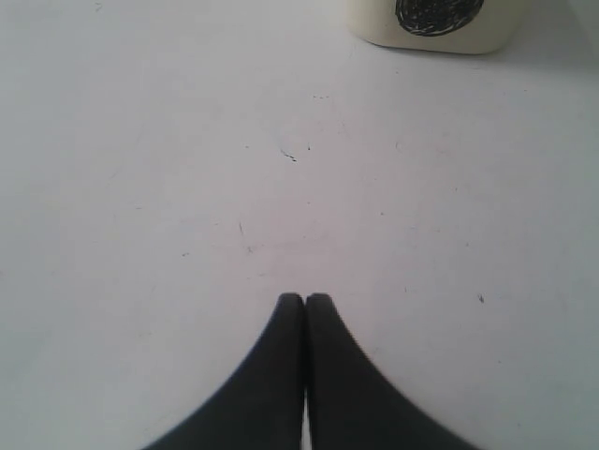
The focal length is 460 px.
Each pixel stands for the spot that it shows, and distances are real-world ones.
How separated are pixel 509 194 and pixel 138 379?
24.5cm

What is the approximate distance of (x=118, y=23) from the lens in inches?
16.20

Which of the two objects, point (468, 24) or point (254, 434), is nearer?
point (254, 434)

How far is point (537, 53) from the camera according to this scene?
420 mm

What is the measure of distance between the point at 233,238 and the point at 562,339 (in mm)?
180

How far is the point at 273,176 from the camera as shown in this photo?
29.9 cm

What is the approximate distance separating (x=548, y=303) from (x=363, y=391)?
21.7 centimetres

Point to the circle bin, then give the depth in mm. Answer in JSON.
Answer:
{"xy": [435, 22], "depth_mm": 378}

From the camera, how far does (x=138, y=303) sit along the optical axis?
0.769 feet

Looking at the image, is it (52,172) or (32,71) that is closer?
(52,172)

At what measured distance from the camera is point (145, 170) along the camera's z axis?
295 millimetres

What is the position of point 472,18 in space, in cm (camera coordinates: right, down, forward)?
(13.9, -14.9, 37.3)

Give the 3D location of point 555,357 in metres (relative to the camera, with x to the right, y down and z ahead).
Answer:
(0.127, 0.076, 0.230)

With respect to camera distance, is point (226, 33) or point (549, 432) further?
point (226, 33)

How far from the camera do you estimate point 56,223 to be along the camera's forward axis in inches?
10.39

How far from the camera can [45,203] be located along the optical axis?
10.74 inches

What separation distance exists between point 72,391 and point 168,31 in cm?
31.1

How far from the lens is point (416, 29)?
0.38m
